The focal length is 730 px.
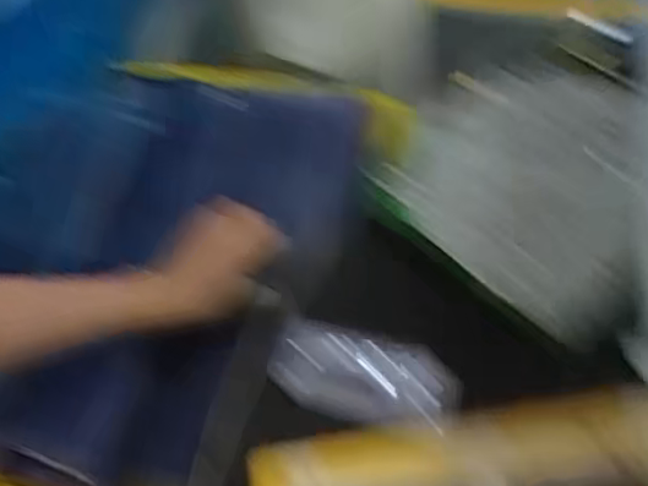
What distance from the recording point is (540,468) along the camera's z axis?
44.0 centimetres

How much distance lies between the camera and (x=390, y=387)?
1.647 feet

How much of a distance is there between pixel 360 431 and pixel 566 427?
0.414ft

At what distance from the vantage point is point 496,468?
1.448ft

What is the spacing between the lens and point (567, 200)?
0.522m

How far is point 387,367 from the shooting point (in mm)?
506

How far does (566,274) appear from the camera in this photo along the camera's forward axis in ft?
1.704

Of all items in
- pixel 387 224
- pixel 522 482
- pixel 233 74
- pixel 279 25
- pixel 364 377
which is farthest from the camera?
pixel 279 25

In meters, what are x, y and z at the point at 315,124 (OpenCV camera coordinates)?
(-0.009, -0.121, 0.745)

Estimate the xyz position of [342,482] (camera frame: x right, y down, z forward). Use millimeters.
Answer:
(11, 144, 442)

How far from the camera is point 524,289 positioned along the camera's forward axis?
53.7 centimetres

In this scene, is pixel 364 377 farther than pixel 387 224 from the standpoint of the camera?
No

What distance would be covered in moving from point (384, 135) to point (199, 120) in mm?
239

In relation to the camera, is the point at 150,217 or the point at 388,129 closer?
the point at 388,129

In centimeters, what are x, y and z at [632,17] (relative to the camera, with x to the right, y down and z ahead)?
(65.0, -47.6, 156.9)

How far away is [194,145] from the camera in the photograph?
2.589ft

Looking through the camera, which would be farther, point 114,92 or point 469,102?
point 114,92

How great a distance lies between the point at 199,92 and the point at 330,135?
0.178 meters

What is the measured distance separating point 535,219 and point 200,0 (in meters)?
0.651

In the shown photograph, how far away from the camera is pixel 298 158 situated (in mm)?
741

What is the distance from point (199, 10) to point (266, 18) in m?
0.096

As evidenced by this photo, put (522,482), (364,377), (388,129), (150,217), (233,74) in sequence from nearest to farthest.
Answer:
(522,482)
(364,377)
(388,129)
(150,217)
(233,74)

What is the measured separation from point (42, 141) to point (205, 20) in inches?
16.08
